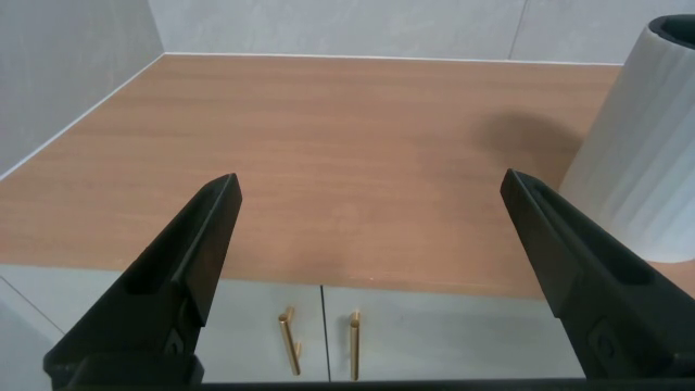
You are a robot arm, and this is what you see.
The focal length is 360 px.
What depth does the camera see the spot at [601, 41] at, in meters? about 0.764 meters
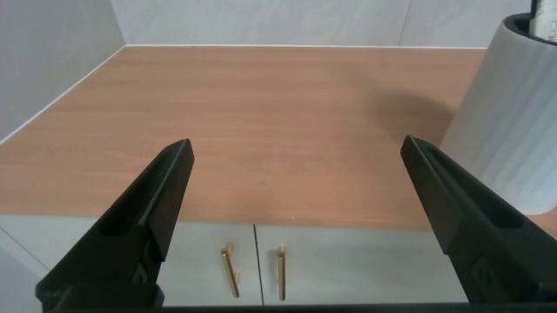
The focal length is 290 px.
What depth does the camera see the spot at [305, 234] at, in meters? about 0.387 meters
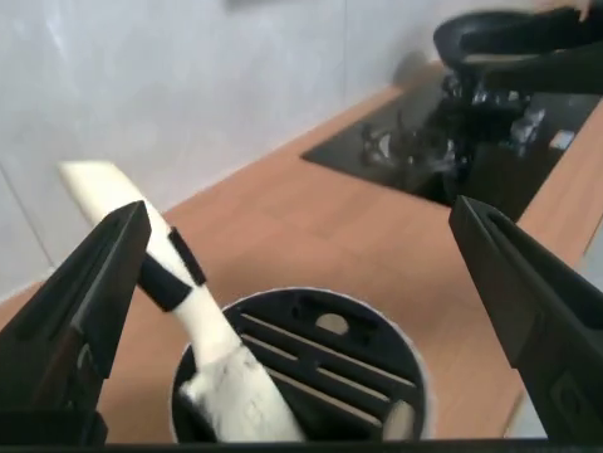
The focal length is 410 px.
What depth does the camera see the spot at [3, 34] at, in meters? about 0.475 meters
